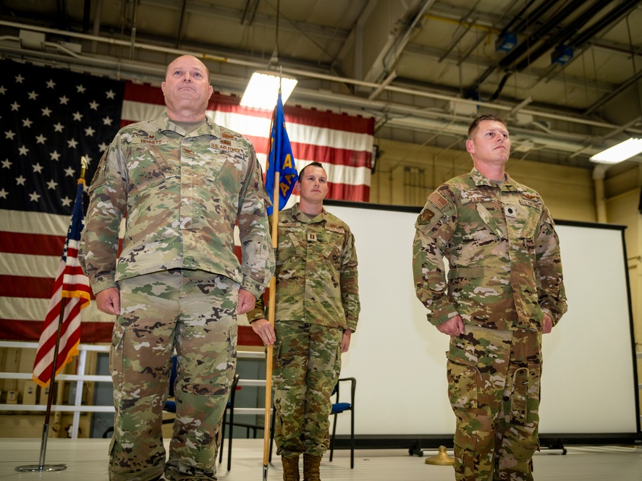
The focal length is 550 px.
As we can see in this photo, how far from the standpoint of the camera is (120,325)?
177 cm

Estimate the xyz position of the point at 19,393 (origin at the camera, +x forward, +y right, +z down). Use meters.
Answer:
(7.19, -3.84, 1.96)

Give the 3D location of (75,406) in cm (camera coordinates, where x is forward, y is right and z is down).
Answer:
(511, -223, 151)

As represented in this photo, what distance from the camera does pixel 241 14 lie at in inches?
309

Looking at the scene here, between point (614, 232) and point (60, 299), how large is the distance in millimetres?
5284

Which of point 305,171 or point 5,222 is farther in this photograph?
point 5,222

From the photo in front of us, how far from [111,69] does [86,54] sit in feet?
1.29

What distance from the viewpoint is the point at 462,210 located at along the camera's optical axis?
2.37 metres

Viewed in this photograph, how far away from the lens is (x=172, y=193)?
1902 millimetres

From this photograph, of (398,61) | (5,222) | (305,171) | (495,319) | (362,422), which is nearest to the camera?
(495,319)

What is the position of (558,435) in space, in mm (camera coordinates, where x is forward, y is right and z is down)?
(5136, 2223, 1823)

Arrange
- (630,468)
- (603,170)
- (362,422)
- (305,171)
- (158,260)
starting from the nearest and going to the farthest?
(158,260) < (305,171) < (630,468) < (362,422) < (603,170)

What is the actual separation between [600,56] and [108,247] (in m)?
8.87

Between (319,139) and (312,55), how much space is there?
6.57 ft

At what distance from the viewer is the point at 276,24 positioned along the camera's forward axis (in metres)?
8.04

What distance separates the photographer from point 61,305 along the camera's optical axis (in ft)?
12.6

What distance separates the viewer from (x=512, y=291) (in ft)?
7.28

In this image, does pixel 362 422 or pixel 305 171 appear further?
pixel 362 422

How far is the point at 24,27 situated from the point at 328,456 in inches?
221

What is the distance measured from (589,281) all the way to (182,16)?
20.4 ft

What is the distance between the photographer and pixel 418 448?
4.71 meters

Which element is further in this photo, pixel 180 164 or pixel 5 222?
pixel 5 222

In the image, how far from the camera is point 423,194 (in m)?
9.47
